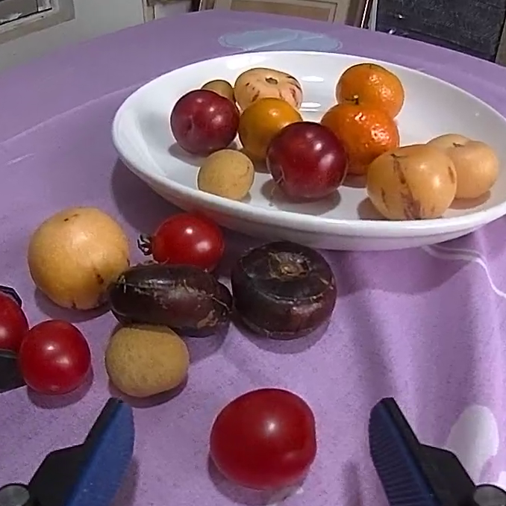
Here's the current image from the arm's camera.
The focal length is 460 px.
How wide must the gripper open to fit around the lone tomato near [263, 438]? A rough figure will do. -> Roughly 0.03 meters.
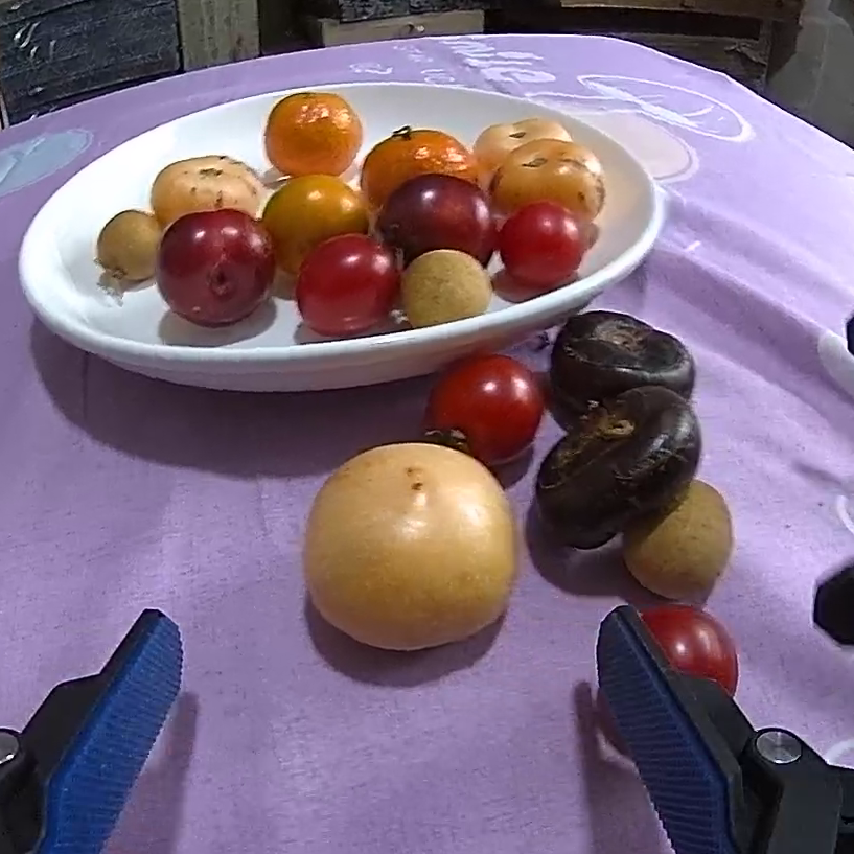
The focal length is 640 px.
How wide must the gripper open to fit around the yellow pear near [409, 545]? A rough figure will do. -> Roughly 0.04 meters.
